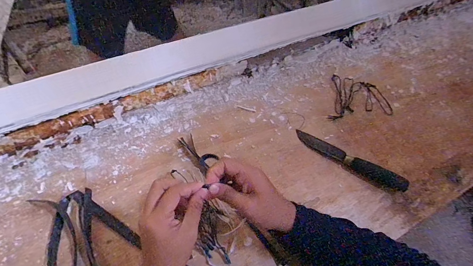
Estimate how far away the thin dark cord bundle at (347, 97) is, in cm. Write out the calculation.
Edges: (328, 115), (391, 115)
Actual span across the line of sight ~ 14.7 cm
Span in pixels = 391 - 328 = 63 px
Focal length ~ 260 px
Distance = focal length * actual span / span in pixels = 260 * 14.7 / 63 = 60.7 cm
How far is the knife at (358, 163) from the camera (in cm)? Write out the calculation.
Edges: (297, 137), (408, 188)
Actual span across the line of sight ~ 23.5 cm
Span in pixels = sqrt((408 - 297)**2 + (188 - 137)**2) = 122 px
Distance = focal length * actual span / span in pixels = 260 * 23.5 / 122 = 50.1 cm
